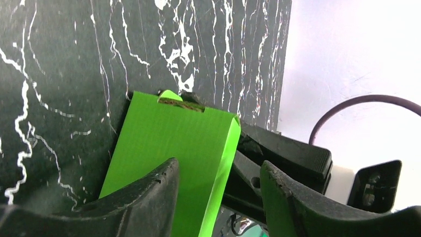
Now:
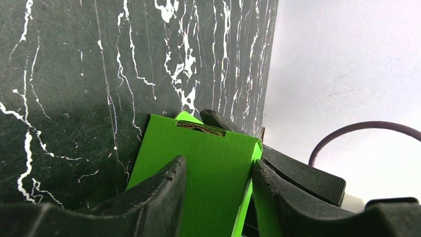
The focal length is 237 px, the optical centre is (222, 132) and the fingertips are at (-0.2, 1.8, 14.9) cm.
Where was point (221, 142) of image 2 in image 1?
[200, 118]
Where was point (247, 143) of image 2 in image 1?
[225, 118]
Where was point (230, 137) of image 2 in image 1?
[209, 113]
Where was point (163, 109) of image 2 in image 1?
[158, 89]
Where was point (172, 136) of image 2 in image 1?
[154, 112]
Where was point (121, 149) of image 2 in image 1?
[114, 117]
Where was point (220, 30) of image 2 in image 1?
[221, 24]
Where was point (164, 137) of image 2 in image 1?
[146, 113]
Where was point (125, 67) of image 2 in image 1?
[118, 43]
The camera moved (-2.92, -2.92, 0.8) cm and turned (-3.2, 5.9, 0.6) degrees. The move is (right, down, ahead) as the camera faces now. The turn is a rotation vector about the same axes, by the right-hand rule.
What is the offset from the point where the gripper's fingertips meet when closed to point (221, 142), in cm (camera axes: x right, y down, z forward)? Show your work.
Match in image 1: (200, 118)
Lens distortion: small
Corrected for the turn = (200, 118) rotated by (3.2, -5.9, -0.6) degrees = (175, 105)
Shift in x = 175 - 221 = -46 px
Pixels from centre = 175 - 222 = -47 px
Depth = (focal length * move right - pixels from centre * move ahead) / shift = (237 * (-2.92) - (-47) * 0.8) / (-46) = (-692.04 - (-37.6)) / (-46) = -654.44 / (-46) = 14.2 cm
Right of the camera = (x - centre x) * depth / focal length = (221 - 222) * 14.2 / 237 = -0.1 cm
Down from the camera = (y - centre y) * depth / focal length = (142 - 132) * 14.2 / 237 = 0.6 cm
Offset = (right, down, depth) - fingertips = (-0.1, 0.6, 14.2) - (-0.2, 1.8, 14.9) = (0.1, -1.2, -0.7) cm
Between the fingers? maybe
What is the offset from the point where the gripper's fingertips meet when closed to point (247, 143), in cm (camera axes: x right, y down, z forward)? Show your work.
Match in image 1: (225, 118)
Lens distortion: small
Corrected for the turn = (225, 118) rotated by (3.2, -5.9, -0.6) degrees = (200, 105)
Shift in x = 200 - 247 = -47 px
Pixels from centre = 200 - 222 = -22 px
Depth = (focal length * move right - pixels from centre * move ahead) / shift = (237 * (-2.92) - (-22) * 0.8) / (-47) = (-692.04 - (-17.6)) / (-47) = -674.44 / (-47) = 14.3 cm
Right of the camera = (x - centre x) * depth / focal length = (247 - 222) * 14.3 / 237 = 1.5 cm
Down from the camera = (y - centre y) * depth / focal length = (143 - 132) * 14.3 / 237 = 0.7 cm
Offset = (right, down, depth) - fingertips = (1.5, 0.7, 14.3) - (-0.2, 1.8, 14.9) = (1.7, -1.1, -0.6) cm
Between the fingers? maybe
